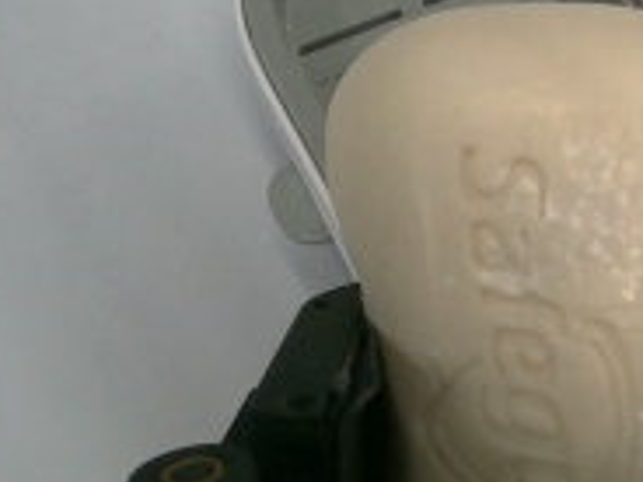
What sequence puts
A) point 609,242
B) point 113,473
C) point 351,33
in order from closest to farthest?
point 609,242 < point 351,33 < point 113,473

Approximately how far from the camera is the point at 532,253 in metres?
0.074

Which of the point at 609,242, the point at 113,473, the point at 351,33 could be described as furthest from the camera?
the point at 113,473

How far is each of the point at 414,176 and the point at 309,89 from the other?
9.0cm

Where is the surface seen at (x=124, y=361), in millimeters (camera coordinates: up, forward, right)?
(-33, 217, -52)

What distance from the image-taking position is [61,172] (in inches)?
9.17

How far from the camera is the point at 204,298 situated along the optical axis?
215 millimetres

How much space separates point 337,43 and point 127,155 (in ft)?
0.269

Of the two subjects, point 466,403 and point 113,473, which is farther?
point 113,473

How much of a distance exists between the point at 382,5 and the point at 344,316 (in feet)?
0.347

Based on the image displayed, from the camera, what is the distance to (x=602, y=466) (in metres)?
0.073

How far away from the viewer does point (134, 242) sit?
223mm

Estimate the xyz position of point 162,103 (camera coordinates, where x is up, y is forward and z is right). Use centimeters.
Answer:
(3.8, 23.0, -4.3)

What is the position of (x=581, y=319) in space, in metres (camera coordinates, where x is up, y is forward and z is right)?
(-0.008, 0.073, 0.026)

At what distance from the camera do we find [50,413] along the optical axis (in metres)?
0.220

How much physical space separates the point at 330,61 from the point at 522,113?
0.334 feet

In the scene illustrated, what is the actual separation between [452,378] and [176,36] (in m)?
0.180

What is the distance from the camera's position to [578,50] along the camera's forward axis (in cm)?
7.7

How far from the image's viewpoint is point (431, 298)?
0.078m

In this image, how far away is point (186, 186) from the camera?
22.3cm

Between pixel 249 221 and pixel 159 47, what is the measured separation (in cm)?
5.9

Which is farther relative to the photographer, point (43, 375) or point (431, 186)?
point (43, 375)

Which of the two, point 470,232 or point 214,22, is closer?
point 470,232
